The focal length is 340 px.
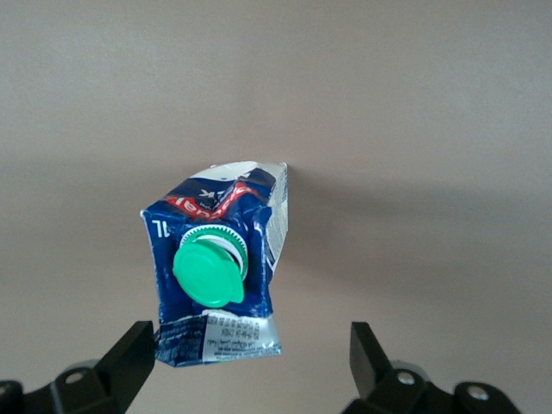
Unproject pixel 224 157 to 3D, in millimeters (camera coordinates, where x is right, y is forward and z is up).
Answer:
(-52, 324, 49)

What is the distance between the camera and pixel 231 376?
38.8cm

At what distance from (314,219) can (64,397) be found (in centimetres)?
26.3

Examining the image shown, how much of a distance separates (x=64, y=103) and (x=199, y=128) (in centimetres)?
13.3

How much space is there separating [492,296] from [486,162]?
5.65 inches

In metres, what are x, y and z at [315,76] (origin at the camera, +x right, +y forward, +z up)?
(0.034, 0.302, 0.120)

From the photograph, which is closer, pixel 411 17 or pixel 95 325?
pixel 411 17

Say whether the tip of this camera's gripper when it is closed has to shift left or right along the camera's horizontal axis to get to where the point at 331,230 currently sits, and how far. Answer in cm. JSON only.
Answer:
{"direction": "right", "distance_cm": 6.5}

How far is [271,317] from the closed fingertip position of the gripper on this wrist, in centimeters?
1.8

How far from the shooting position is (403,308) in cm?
35.7

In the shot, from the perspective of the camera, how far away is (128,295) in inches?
14.46

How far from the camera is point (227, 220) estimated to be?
0.15m

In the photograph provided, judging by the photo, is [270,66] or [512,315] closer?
[270,66]

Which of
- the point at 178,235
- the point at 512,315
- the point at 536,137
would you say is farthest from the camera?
the point at 512,315

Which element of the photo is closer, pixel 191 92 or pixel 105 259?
pixel 191 92

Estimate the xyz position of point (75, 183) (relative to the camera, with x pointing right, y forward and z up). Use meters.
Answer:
(-0.206, 0.337, 0.026)

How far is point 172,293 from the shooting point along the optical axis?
147 mm

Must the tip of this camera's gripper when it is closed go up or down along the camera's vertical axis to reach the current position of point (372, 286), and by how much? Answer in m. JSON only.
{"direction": "down", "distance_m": 0.023}

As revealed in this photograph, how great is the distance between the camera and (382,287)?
0.35m

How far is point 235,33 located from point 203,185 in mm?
173

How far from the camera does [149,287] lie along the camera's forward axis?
364 mm

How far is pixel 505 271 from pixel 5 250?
53.3 centimetres

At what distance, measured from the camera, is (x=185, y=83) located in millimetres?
309

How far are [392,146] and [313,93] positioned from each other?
9.0 centimetres

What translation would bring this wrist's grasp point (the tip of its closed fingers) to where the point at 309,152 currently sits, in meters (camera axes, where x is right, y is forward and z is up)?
(0.040, 0.156, 0.113)

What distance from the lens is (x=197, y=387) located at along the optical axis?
39.4cm

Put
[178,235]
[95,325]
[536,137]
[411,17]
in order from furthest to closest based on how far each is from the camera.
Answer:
1. [95,325]
2. [536,137]
3. [411,17]
4. [178,235]
